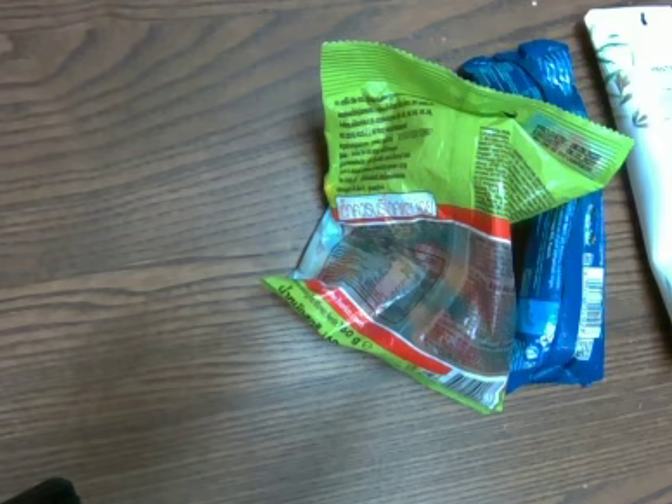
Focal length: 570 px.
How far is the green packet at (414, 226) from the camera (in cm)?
25.1
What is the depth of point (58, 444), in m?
0.27
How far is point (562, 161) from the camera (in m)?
0.25
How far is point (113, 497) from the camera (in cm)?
27.3
